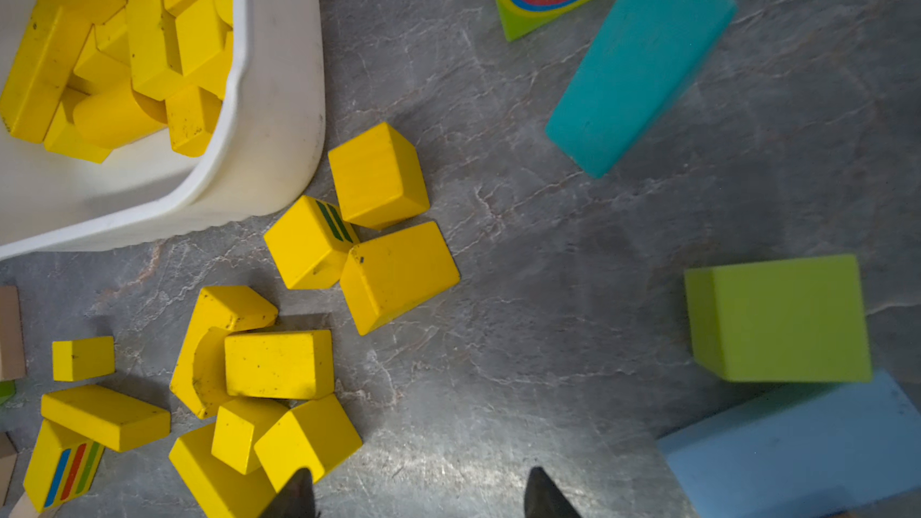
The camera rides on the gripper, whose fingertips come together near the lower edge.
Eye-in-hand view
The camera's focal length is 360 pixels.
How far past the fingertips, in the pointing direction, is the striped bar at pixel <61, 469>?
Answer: Approx. 10.5cm.
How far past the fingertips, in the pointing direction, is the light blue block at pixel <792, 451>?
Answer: Approx. 1.4cm.
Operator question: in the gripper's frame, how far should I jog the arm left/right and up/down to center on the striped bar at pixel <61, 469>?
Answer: The alignment correction needed for the striped bar at pixel <61, 469> in gripper coordinates is 24.3cm to the left and 12.8cm down.
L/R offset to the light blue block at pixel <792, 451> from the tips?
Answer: 11.0cm to the right to line up with the light blue block at pixel <792, 451>.
